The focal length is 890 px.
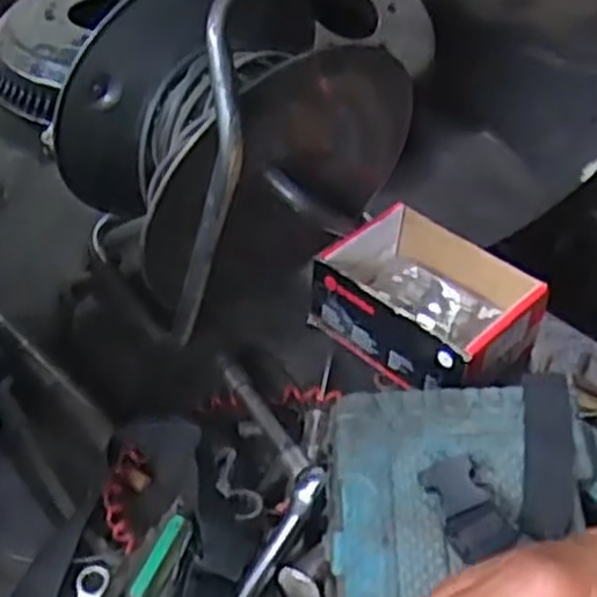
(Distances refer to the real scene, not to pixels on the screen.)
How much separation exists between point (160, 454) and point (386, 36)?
22.86 inches

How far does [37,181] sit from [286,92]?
395 millimetres

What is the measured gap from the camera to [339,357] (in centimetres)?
82.9

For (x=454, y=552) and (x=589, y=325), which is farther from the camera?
(x=589, y=325)

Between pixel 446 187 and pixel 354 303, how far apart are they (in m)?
0.304

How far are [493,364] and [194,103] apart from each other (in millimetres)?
332

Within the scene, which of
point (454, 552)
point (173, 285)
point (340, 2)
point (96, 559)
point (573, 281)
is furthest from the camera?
point (573, 281)

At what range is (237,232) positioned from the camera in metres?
0.769

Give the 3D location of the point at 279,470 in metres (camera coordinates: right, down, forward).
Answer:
(-0.015, 0.137, 0.729)

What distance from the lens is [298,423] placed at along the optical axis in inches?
30.17

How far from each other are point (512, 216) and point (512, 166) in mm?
97

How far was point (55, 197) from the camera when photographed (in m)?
0.937

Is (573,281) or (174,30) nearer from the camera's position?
(174,30)

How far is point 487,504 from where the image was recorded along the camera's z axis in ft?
1.943

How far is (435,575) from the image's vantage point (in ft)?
1.912

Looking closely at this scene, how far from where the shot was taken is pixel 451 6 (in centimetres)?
124.6

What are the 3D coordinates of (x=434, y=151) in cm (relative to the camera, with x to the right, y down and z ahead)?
(16.4, -17.9, 108.3)

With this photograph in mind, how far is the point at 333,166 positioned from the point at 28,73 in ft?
1.255

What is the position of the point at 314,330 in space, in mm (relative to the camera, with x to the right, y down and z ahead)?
(15, 30, 841)

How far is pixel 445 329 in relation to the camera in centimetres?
82.9

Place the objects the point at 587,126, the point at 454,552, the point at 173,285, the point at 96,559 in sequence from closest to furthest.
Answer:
the point at 454,552 → the point at 96,559 → the point at 173,285 → the point at 587,126

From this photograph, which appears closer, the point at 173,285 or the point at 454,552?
the point at 454,552

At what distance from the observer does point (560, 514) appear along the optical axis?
594mm
